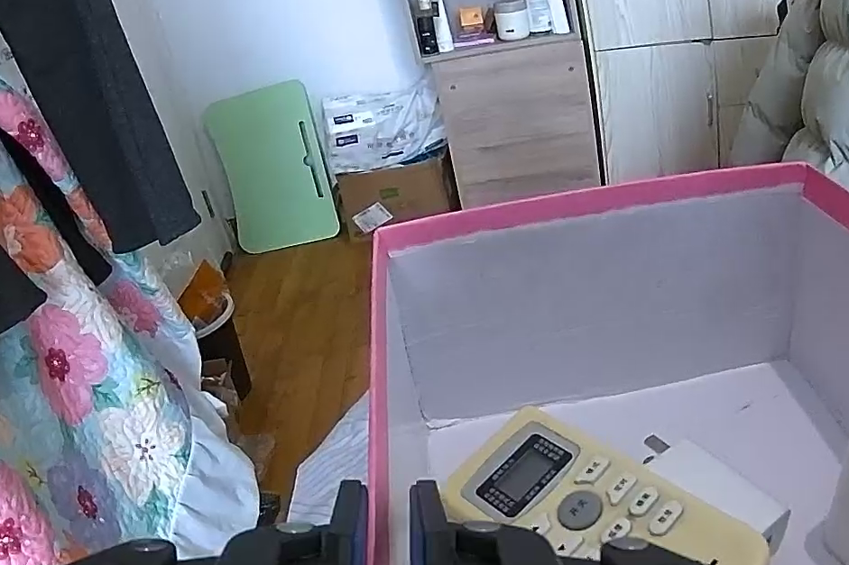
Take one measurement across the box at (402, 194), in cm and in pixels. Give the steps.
Physical span ≈ 39.2 cm
Edge pixels: (339, 209), (452, 184)
Apparent span = √((452 - 339)² + (209 - 184)²) = 116 px
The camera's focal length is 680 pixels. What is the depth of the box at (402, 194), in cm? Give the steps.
Distance = focal length · physical span / apparent span = 680 · 39.2 / 116 = 229.8 cm
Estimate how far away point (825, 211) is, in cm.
24.4
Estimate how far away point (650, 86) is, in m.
1.758
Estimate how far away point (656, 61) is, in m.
1.716
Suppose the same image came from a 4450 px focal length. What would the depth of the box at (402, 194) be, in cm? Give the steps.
Distance = focal length · physical span / apparent span = 4450 · 39.2 / 116 = 1503.8 cm
